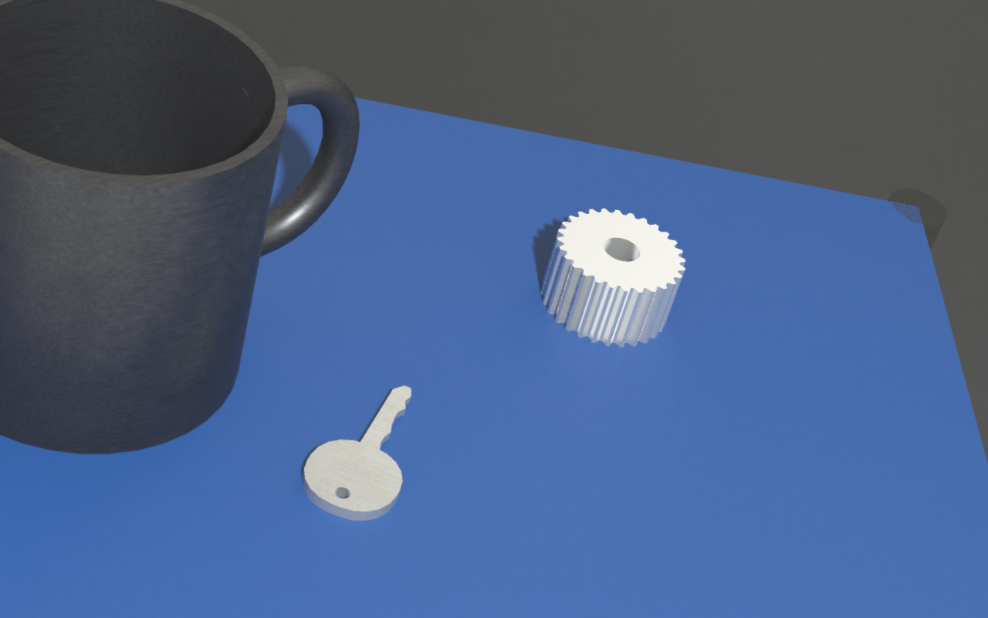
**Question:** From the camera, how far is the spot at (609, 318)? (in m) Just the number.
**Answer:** 0.555

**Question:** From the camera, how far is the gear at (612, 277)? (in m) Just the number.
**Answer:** 0.550

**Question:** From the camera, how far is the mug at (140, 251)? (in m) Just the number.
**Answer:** 0.443

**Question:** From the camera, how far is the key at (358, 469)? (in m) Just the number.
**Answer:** 0.494

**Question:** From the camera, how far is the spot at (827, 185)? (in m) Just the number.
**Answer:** 1.056

